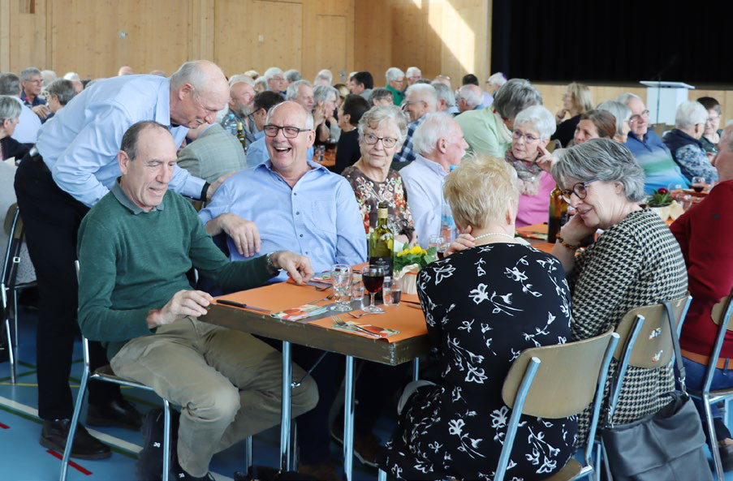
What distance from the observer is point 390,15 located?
1859cm

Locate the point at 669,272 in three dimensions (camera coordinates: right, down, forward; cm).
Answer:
(94, 10, 256)

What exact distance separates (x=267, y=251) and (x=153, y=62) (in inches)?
522

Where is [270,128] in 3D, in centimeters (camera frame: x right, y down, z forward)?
(-41, -48, 354)

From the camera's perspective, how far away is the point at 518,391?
6.88 feet

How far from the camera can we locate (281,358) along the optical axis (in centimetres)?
301

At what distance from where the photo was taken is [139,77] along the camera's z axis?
3.37 m

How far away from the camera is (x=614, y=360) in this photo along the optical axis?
100 inches

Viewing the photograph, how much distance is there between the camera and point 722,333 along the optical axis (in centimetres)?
292

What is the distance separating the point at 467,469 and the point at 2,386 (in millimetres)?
2893

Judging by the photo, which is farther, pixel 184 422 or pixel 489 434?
pixel 184 422

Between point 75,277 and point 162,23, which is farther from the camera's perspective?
point 162,23

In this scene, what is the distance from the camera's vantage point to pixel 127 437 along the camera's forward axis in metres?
3.59

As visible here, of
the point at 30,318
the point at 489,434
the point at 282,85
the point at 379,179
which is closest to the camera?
the point at 489,434

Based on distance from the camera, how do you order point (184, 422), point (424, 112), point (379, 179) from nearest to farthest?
point (184, 422)
point (379, 179)
point (424, 112)

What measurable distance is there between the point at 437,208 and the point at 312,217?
1023 millimetres

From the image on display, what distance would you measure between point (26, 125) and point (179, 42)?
9.54 meters

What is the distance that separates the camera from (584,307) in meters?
2.57

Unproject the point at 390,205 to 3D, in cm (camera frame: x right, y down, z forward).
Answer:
(12, -17, 411)

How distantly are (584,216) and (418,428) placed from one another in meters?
1.02

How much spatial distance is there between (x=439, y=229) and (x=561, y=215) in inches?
26.7

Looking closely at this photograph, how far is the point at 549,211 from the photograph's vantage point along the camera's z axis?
4000mm

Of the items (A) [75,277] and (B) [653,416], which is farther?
(A) [75,277]
